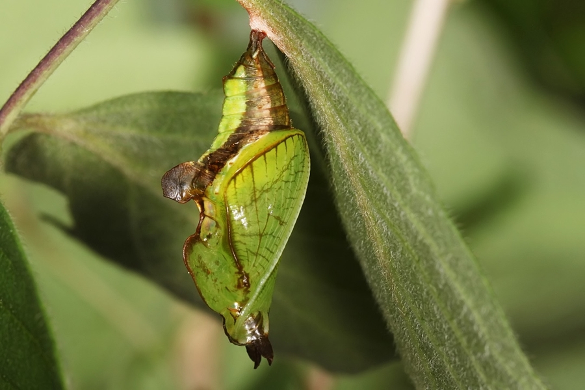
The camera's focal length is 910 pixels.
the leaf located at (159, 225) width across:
1.5 cm.
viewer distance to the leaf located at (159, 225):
6.8 cm.
